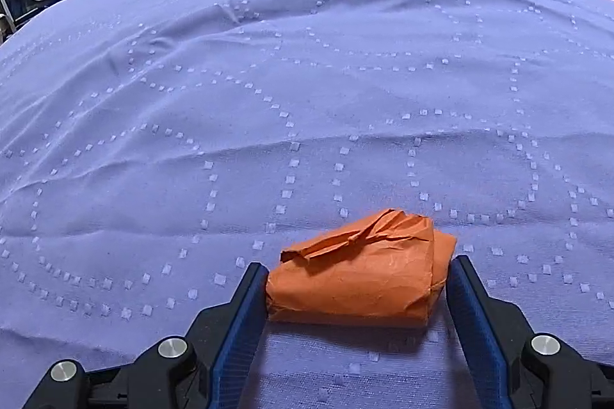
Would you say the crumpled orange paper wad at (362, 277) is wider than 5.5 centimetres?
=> Nope.
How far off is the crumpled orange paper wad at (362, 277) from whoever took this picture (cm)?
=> 10.9 centimetres.
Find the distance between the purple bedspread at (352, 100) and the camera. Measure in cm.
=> 19.0 centimetres.
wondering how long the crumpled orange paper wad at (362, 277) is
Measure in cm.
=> 5.2 centimetres.
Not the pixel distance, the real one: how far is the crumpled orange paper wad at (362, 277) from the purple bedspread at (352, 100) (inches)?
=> 4.1 inches.
